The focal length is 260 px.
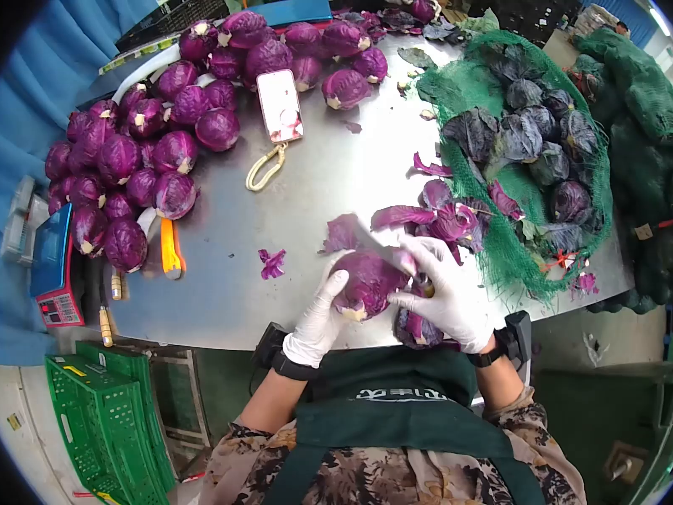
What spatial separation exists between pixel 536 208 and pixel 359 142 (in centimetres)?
43.0

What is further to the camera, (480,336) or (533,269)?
(533,269)

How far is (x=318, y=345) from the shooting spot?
31.5cm

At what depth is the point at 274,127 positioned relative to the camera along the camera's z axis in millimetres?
472

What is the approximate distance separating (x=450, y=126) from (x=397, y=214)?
0.770 feet

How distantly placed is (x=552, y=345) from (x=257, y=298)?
1598 millimetres

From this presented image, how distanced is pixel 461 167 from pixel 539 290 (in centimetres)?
27.9

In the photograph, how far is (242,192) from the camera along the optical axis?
481 mm

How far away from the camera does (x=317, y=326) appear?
1.013 feet

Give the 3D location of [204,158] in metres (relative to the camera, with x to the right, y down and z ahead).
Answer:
(-0.304, -0.214, 0.507)

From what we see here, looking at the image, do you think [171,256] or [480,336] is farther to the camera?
[171,256]

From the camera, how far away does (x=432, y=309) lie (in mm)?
278

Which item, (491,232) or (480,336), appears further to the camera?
(491,232)

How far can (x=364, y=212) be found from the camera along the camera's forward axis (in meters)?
0.46

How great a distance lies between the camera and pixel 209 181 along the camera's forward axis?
48.9 centimetres

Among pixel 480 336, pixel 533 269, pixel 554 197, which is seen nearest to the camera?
pixel 480 336

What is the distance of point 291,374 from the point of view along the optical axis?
30.8 cm

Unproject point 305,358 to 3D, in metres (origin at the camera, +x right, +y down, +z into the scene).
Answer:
(-0.041, 0.135, 0.310)

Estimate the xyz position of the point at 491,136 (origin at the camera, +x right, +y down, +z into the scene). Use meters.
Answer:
(0.304, -0.232, 0.406)

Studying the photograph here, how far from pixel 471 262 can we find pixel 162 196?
58.9 cm

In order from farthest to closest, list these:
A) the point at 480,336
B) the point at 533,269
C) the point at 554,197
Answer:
the point at 554,197, the point at 533,269, the point at 480,336

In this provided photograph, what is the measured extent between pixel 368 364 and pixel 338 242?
22.0 centimetres

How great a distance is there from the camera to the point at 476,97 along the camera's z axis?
52.4 cm
